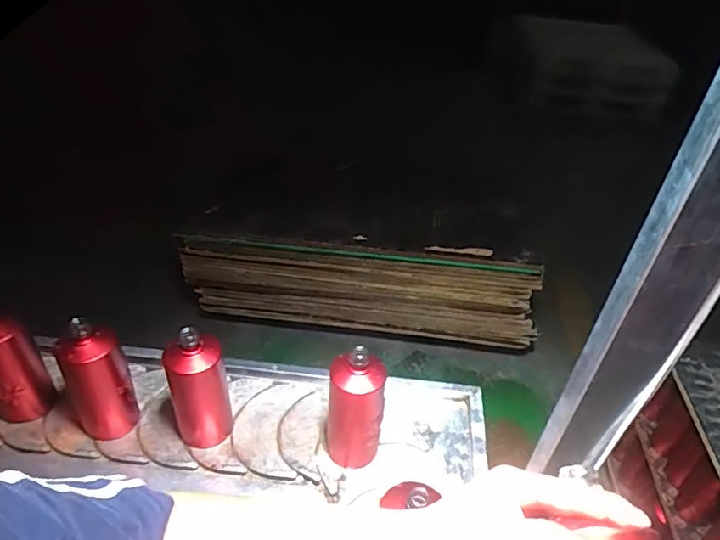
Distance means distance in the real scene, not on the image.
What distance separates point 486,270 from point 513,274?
3.39 inches

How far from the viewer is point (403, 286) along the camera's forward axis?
1.769 metres

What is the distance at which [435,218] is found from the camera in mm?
1870

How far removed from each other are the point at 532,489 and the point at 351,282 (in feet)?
4.740

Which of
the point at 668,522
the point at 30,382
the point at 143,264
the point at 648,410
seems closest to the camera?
the point at 30,382

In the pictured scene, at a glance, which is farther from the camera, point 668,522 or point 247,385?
point 668,522

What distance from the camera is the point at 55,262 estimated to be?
1.704 m

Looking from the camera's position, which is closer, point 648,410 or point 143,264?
point 648,410

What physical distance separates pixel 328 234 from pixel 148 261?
603 mm

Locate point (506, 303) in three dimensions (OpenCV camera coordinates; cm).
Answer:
(49.4, 11.3, 177.1)

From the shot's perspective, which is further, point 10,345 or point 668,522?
point 668,522

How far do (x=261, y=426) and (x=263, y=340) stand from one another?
110.2 centimetres

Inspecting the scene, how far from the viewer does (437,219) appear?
1.871 metres

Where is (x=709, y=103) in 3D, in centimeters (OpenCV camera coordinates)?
(23.6, -11.3, 34.8)

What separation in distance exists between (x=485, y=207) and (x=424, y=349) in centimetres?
57.0

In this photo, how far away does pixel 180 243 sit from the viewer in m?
1.725

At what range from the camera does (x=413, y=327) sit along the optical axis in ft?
6.128

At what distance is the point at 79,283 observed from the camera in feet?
5.758

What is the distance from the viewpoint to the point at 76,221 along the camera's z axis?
1624 millimetres

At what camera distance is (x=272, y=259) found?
1760 millimetres

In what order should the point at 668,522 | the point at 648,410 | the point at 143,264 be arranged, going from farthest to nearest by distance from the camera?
the point at 143,264 → the point at 648,410 → the point at 668,522

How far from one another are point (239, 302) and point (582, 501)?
5.421 ft

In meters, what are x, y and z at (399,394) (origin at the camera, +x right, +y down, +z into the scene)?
(0.072, 0.223, 0.953)
